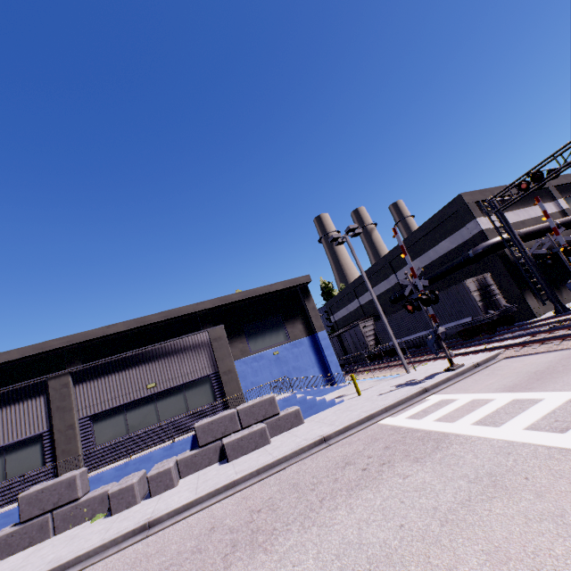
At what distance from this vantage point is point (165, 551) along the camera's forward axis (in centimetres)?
679

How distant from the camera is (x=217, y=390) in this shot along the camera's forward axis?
16.2m

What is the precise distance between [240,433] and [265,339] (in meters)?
13.8

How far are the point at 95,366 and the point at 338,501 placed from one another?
14.4m

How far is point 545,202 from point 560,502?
31.9 meters

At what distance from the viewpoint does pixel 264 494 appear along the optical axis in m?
7.98

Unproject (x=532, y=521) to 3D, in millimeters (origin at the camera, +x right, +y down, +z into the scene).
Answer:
(3294, 3151, 3812)

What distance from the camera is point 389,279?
33.8 meters

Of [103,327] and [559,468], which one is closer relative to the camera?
[559,468]

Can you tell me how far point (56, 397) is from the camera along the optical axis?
14.1 metres

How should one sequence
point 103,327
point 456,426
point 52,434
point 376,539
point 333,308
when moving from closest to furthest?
point 376,539, point 456,426, point 52,434, point 103,327, point 333,308

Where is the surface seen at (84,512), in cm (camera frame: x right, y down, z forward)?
(-776, 875, 1101)

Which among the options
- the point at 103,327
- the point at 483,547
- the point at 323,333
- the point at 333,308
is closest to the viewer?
the point at 483,547

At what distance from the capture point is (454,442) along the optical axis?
6844 mm

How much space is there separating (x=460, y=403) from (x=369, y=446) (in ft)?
11.4

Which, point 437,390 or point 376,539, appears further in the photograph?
point 437,390

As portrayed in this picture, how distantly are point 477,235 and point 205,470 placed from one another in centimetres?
2463

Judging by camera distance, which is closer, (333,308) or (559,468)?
(559,468)

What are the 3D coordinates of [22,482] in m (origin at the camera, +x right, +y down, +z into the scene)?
(-11.83, 8.86, 12.86)

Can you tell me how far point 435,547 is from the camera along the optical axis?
3.98 metres

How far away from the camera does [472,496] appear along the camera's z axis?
473 centimetres

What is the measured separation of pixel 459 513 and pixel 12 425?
1829 centimetres

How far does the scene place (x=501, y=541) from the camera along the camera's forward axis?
3686 mm
